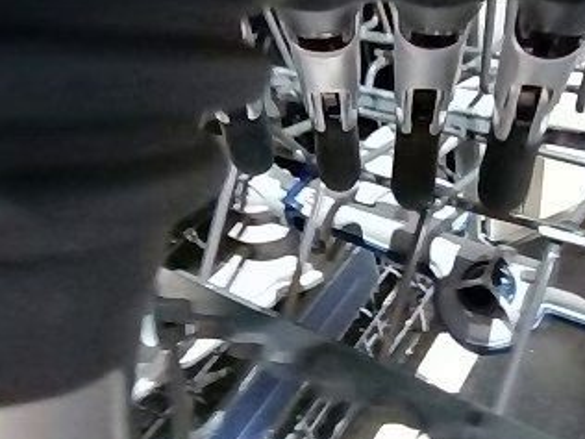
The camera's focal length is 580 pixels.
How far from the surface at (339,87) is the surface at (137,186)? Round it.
About 10 cm

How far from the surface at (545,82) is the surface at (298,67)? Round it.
About 6 cm

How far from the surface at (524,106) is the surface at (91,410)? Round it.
About 12 cm

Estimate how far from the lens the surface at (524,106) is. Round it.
About 14 cm

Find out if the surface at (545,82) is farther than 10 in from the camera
No

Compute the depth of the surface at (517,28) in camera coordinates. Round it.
About 12 cm

